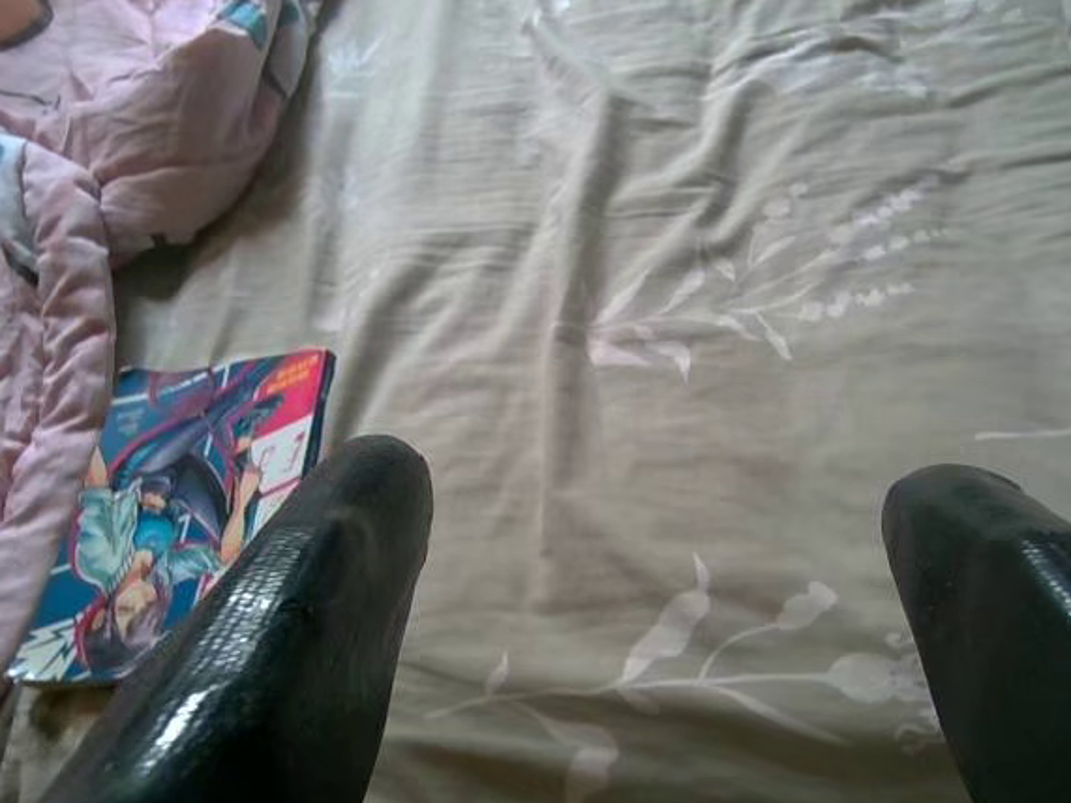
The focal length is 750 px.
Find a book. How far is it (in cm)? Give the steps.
Position in the image: (179, 479)
Edges: (117, 680), (239, 361)
Size in pixels = √((239 - 117)² + (680 - 361)²) = 342 px
Actual size ≈ 21.0 cm
Distance = focal length · actual size / size in pixels = 750 · 21.0 / 342 = 46.1 cm
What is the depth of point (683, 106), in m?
0.550
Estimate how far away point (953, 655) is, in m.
0.084
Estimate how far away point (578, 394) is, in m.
0.441
